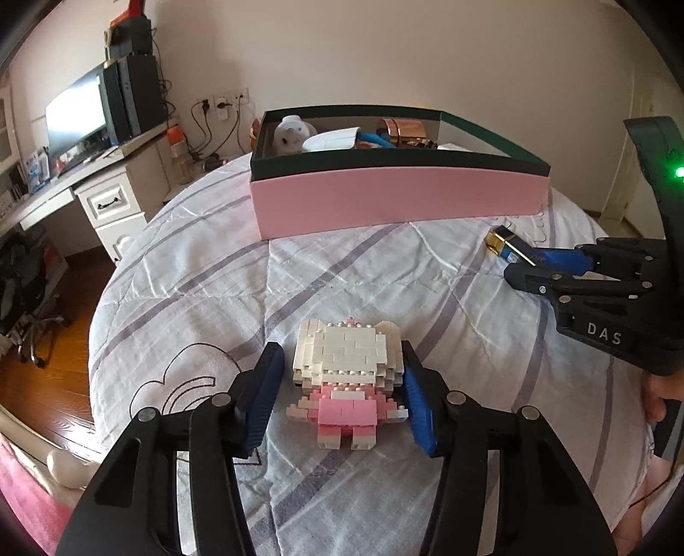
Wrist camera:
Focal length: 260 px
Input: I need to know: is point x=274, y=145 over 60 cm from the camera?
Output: no
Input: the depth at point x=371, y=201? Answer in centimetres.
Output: about 17.8 cm
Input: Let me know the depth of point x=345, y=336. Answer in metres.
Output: about 0.098 m
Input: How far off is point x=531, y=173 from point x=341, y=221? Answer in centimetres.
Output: about 19.0 cm
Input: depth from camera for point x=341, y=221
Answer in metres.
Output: about 0.185 m
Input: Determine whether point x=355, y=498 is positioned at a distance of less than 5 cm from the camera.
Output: no
